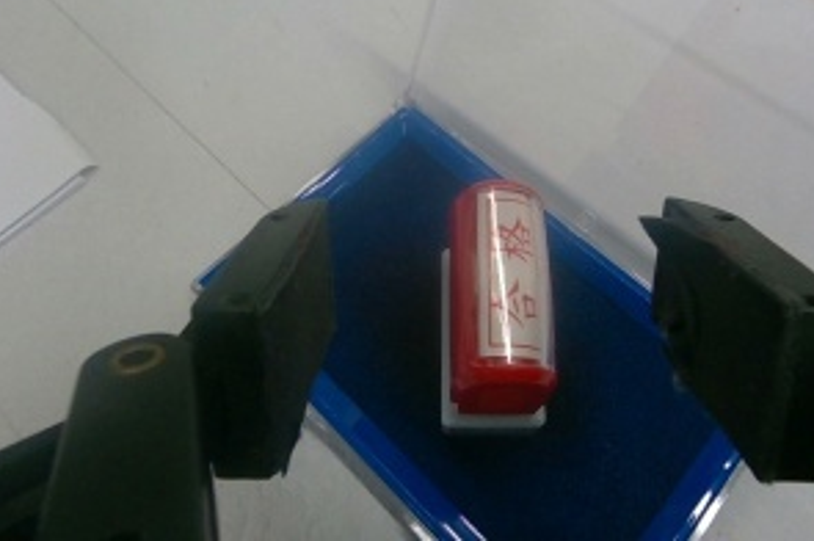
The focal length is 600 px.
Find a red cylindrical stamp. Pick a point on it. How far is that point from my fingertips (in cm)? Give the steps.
Where the fingertips would meet: pixel (487, 244), depth ≈ 11.2 cm
Red cylindrical stamp: pixel (511, 371), depth ≈ 11.2 cm
Forward = object depth − fingertip depth = 11.2 − 11.2 = 0.0 cm
Right of the fingertips ≈ 0.5 cm
Down from the fingertips ≈ 2.4 cm
Distance = √(forward² + right² + down²) = √(0.0² + 0.5² + 2.4²) = 2.5 cm
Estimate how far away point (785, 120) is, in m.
0.207
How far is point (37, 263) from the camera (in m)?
0.185
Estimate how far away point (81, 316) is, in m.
0.177
